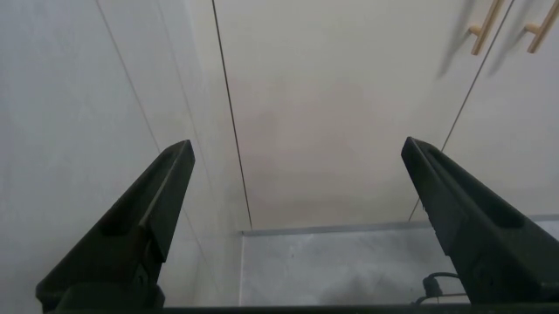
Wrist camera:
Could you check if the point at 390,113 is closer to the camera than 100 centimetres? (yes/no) yes
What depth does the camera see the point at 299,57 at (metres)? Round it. About 0.45 metres.
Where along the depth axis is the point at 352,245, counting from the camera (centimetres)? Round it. Roughly 76 centimetres.
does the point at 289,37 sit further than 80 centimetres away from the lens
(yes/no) no
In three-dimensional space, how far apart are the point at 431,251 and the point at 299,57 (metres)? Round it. That's roughly 0.63 metres.
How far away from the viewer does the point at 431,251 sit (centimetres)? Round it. Approximately 75 centimetres.
